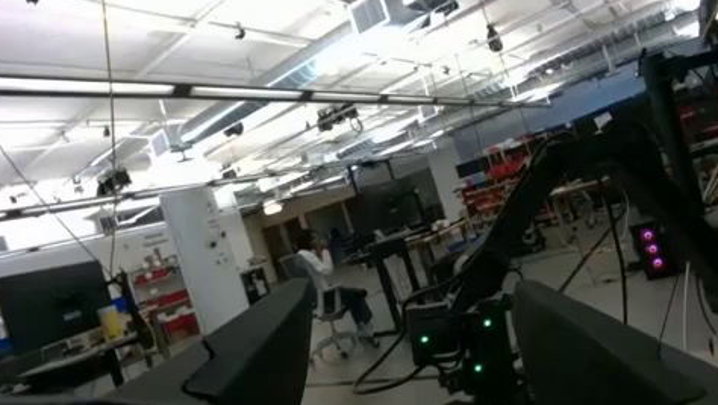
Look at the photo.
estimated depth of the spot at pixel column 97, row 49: 363.0 cm
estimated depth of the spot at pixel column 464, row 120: 524.9 cm
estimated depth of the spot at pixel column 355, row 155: 529.3 cm
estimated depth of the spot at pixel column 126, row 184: 507.1 cm
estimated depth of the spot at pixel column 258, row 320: 8.2 cm
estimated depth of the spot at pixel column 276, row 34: 420.1 cm
